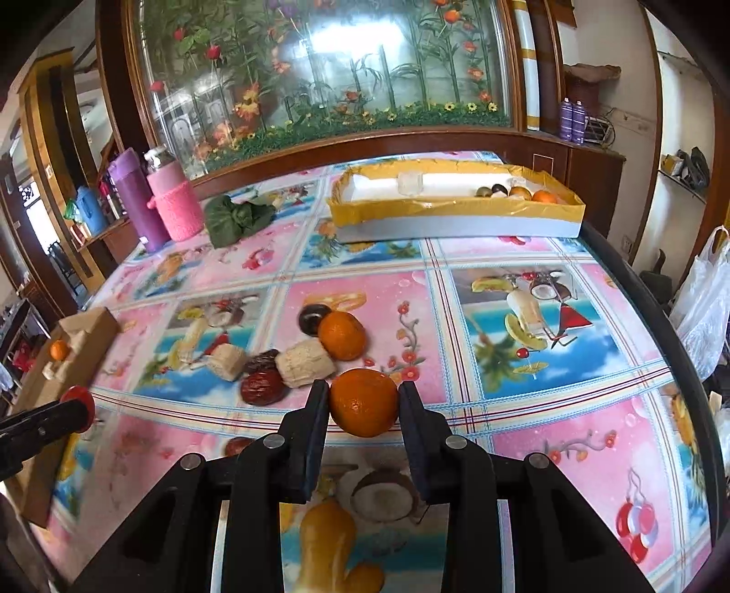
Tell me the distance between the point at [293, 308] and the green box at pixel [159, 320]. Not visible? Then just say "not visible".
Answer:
not visible
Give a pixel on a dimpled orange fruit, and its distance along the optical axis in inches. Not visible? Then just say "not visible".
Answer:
[364, 402], 4.3 inches
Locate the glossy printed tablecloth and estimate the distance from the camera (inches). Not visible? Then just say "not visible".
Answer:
[525, 438], 4.9 inches
